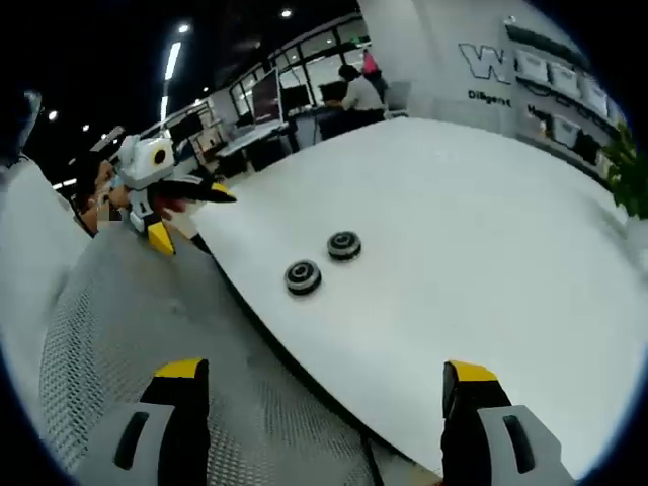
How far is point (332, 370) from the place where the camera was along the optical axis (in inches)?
6.87

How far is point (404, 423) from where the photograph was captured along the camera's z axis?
0.122 meters

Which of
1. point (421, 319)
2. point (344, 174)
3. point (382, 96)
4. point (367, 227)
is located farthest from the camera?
point (382, 96)

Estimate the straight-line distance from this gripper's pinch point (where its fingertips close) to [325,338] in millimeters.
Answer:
78

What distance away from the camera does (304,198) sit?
17.40 inches

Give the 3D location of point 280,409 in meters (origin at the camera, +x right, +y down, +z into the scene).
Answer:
(-0.040, 0.134, 0.150)

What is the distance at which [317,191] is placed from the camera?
1.488 feet

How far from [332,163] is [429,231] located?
40.9cm

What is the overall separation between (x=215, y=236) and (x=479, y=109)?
1.359 metres

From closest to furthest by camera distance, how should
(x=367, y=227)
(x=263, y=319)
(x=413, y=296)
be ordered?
(x=413, y=296)
(x=263, y=319)
(x=367, y=227)

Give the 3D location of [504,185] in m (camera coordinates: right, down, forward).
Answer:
(0.363, -0.146, 0.306)

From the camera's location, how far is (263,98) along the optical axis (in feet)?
2.228

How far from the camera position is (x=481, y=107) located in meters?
0.712

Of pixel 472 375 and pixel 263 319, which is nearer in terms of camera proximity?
pixel 472 375

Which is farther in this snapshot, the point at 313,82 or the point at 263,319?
the point at 313,82

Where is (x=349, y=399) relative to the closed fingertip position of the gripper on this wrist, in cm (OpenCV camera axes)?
(1.5, 5.7, 2.5)

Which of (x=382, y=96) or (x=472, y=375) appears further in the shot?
(x=382, y=96)

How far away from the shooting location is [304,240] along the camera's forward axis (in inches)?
13.00

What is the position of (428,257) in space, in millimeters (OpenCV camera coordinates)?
(123, 1, 239)

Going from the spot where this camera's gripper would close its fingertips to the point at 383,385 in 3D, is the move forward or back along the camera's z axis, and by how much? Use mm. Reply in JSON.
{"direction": "forward", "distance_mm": 27}

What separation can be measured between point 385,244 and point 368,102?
6.860ft

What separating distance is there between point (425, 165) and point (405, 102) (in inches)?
76.38

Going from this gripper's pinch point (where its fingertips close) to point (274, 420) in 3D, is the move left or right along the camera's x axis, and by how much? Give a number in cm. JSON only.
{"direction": "left", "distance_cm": 4.7}

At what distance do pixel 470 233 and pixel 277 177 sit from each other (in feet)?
1.808

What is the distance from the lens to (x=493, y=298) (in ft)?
0.564

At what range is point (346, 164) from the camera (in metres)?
0.544

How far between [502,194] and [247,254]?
479mm
